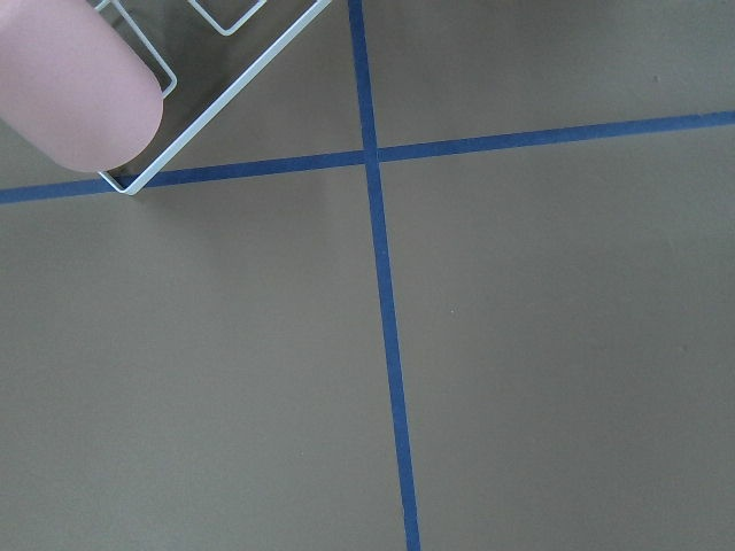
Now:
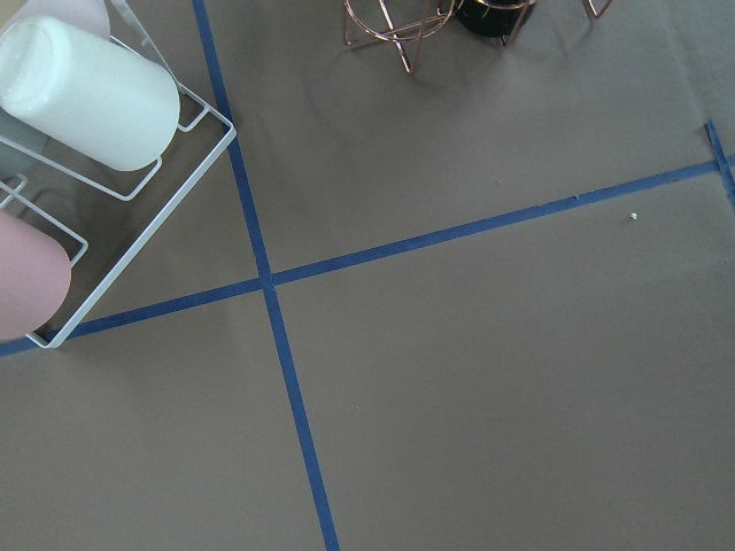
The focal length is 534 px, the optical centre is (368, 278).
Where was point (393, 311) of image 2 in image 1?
[508, 212]
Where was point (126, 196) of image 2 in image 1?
[226, 30]
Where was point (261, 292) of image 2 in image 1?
[363, 167]
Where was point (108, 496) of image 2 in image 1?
[175, 361]
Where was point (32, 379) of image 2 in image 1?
[104, 225]
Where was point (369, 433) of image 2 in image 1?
[459, 340]
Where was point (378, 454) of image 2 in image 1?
[466, 363]
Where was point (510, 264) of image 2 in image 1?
[652, 179]
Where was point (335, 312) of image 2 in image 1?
[443, 203]
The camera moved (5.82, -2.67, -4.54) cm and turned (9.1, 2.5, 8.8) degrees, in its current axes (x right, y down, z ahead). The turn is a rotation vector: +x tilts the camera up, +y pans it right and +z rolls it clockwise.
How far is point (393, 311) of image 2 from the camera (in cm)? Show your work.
In image 1: (508, 212)
Lens distortion: small
Without the rotation = (508, 212) rotated by (-9.1, -2.5, -8.8) degrees = (477, 279)
Shift in x = 477 - 393 = 84 px
Pixels from centre = 477 - 368 = 109 px
Depth = (focal length * move right - pixels from centre * move ahead) / shift = (534 * 5.82 - 109 * (-4.54)) / 84 = (3107.88 - (-494.86)) / 84 = 3602.74 / 84 = 42.9 cm
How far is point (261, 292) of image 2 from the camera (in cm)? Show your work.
In image 1: (363, 167)
Lens distortion: small
Without the rotation = (363, 167) rotated by (-9.1, -2.5, -8.8) degrees = (330, 257)
Shift in x = 330 - 261 = 69 px
Pixels from centre = 330 - 368 = -38 px
Depth = (focal length * move right - pixels from centre * move ahead) / shift = (534 * 5.82 - (-38) * (-4.54)) / 69 = (3107.88 - 172.52) / 69 = 2935.36 / 69 = 42.5 cm
